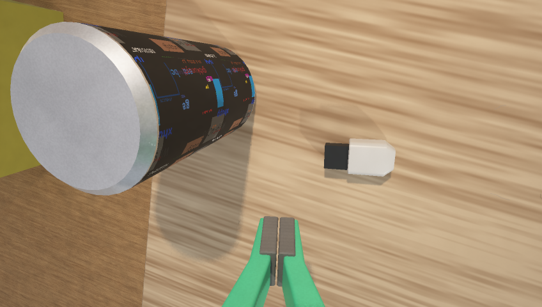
### distance camera the plug near column 360, row 157
A) 4.6 centimeters
B) 38.5 centimeters
C) 19.0 centimeters
D) 9.3 centimeters
C)

### What's the straight distance from the point at column 147, row 220 over to the plug near column 360, row 157?
A) 127.8 centimeters
B) 79.7 centimeters
C) 49.7 centimeters
D) 204.9 centimeters
A)

### If you measured straight from the can near column 123, row 102 to the point at column 152, row 50 with a ruler, what would you get?
A) 5.5 centimeters
B) 0.7 centimeters
C) 1.4 centimeters
D) 2.7 centimeters
D)

### Under 9.4 centimeters from the camera, the point at column 468, row 205?
A) Yes
B) No
B)

### what is distance of the point at column 532, row 38 to the camera
A) 2.0 centimeters
B) 4.1 centimeters
C) 8.1 centimeters
D) 16.3 centimeters
D)

### How far back from the can near column 123, row 102 is the point at column 147, row 220 along the optical axis?
A) 78.1 centimeters
B) 117.7 centimeters
B)

### Identify whichever of the point at column 387, row 108 and the point at column 43, row 197 lies farther from the camera.
A) the point at column 43, row 197
B) the point at column 387, row 108
A)

### The point at column 185, row 19 and the point at column 152, row 50: which one is nearer to the camera?
A) the point at column 152, row 50
B) the point at column 185, row 19
A)

